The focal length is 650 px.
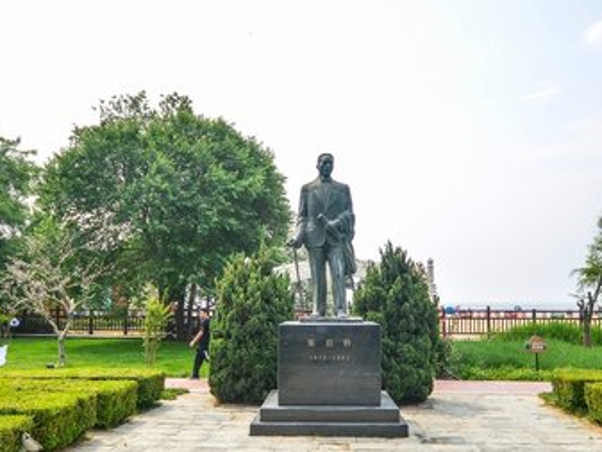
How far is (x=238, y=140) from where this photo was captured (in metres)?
27.2

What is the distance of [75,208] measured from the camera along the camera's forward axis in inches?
1016

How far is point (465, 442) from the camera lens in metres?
7.84

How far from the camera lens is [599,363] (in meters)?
16.7

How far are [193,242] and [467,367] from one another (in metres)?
12.1

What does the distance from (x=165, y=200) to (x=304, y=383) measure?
51.6 feet

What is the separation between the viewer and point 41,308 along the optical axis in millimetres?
20733

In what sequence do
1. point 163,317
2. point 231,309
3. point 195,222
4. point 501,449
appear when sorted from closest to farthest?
point 501,449, point 231,309, point 163,317, point 195,222

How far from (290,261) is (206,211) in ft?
16.0

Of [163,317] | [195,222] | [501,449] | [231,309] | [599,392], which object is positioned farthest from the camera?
[195,222]

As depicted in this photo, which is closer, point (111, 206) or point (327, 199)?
point (327, 199)

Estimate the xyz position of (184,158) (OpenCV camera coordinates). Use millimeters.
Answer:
(-4364, -2483, 24972)

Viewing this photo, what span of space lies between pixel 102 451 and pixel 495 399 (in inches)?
285

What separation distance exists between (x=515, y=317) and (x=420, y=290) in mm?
15090

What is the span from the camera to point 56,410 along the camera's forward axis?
23.0ft

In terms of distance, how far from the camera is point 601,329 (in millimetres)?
23570

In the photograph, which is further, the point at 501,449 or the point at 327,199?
the point at 327,199

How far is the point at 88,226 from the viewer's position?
25.6m

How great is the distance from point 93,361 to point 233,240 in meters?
7.59

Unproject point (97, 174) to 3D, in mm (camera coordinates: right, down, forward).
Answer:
(-7934, -1937, 25848)

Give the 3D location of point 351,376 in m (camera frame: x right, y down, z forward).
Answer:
(0.71, 2.12, 8.93)

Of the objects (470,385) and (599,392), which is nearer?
(599,392)

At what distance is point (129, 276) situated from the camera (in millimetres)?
26060
